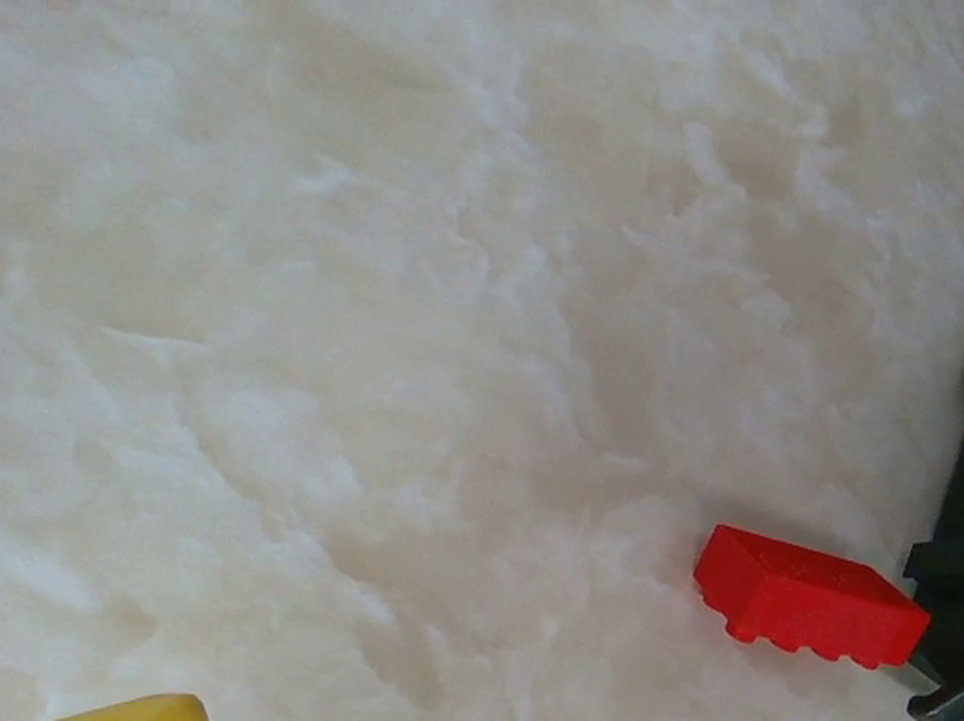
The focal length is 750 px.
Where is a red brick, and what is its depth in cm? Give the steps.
Position in the image: (808, 597)
Edges: (693, 572), (923, 636)
Size in pixels = √((923 − 693)² + (636 − 572)²) = 239 px
Actual size ≈ 7.2 cm
Depth = focal length × actual size ÷ size in pixels = 750 × 7.2 ÷ 239 = 22.6 cm
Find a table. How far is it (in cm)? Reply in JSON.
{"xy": [367, 382], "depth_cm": 20.3}
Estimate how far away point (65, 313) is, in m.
0.176
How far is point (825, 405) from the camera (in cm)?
27.3
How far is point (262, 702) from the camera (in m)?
0.178
